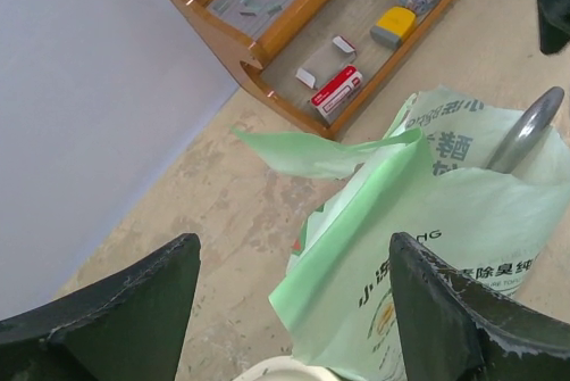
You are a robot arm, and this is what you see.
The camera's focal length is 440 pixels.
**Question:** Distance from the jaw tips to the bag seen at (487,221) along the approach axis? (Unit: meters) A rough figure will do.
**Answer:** Approx. 0.07 m.

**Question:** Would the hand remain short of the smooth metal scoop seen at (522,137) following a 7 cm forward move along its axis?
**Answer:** yes

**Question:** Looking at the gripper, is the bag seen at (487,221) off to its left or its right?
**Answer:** The bag seen at (487,221)? right.

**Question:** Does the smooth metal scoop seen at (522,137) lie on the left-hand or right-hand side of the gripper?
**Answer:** Right, judging by the image.

